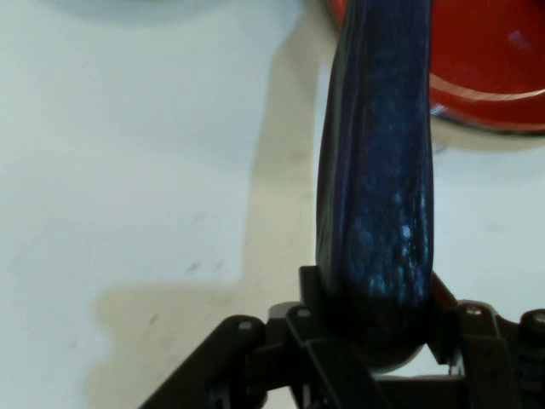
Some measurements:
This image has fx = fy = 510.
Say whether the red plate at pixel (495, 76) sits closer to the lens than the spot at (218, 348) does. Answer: No.
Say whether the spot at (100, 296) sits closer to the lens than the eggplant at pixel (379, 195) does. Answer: No.
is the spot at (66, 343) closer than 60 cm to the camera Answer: Yes.
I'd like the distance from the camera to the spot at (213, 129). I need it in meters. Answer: 0.336 m.
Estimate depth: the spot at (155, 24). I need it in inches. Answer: 13.5 in.
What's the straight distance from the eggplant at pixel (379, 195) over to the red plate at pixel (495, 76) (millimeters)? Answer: 223 mm.
